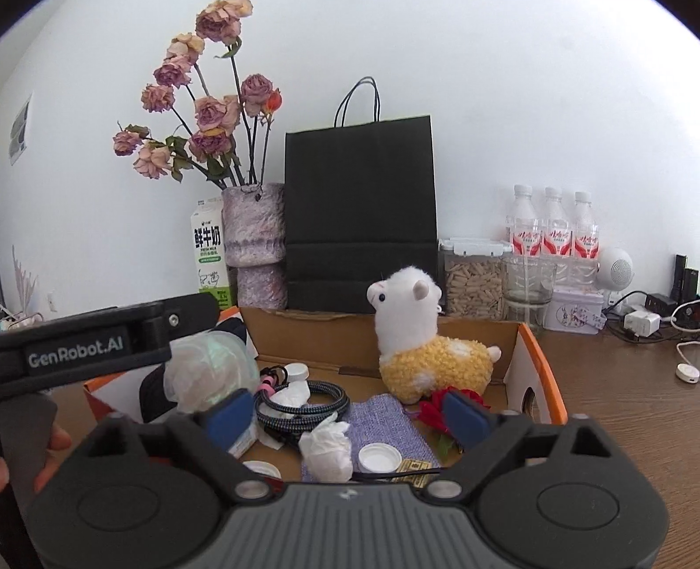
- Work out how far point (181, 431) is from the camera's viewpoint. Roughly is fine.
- 3 inches
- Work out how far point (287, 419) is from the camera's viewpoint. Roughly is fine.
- 9 inches
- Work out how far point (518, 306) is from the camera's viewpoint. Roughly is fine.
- 17 inches
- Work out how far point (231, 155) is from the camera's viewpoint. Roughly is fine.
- 20 inches
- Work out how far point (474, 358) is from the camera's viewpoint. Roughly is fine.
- 11 inches
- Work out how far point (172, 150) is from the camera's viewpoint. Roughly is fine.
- 20 inches
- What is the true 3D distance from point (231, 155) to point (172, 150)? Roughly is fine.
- 5 inches
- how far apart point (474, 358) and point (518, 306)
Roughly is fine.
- 9 inches
